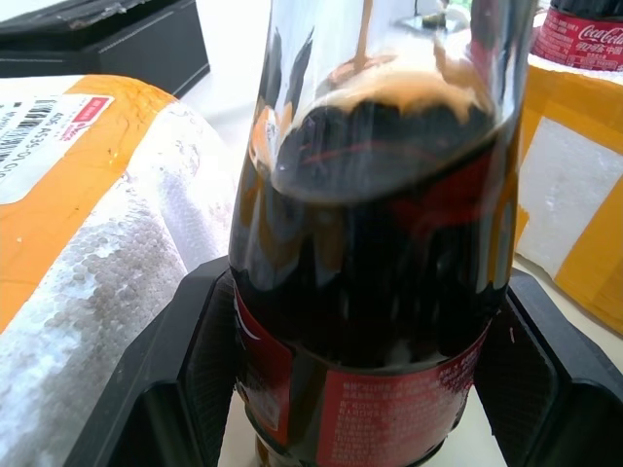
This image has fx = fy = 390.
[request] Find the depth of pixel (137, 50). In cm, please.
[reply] 31.0 cm.
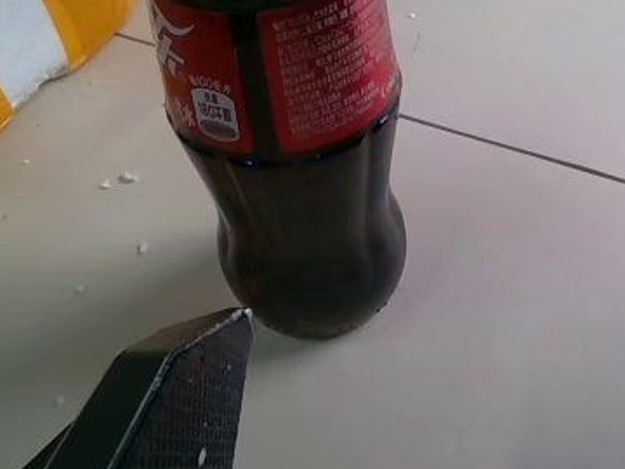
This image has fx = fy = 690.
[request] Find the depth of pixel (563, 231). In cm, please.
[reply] 22.4 cm.
